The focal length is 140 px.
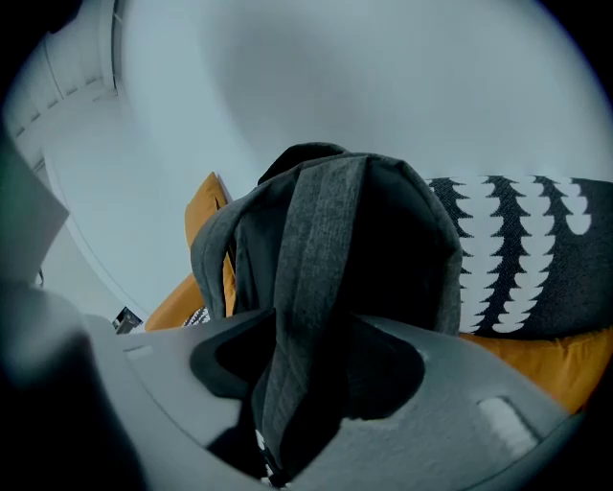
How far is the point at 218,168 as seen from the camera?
338mm

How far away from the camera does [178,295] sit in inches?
21.86

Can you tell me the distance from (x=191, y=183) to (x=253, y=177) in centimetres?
43.1

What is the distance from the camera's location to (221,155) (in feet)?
0.98

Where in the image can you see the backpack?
(393, 241)

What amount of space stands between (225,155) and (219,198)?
139 mm

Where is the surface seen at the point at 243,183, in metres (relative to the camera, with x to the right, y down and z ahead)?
(-0.163, -0.152, 0.334)

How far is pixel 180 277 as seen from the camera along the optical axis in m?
1.16

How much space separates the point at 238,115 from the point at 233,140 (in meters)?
0.06

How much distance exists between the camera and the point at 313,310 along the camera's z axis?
81 mm

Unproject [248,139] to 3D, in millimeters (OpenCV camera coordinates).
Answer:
(-118, -206, 238)

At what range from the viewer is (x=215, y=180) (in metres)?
0.37

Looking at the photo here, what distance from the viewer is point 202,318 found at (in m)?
0.55

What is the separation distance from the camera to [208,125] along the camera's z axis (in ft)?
0.80
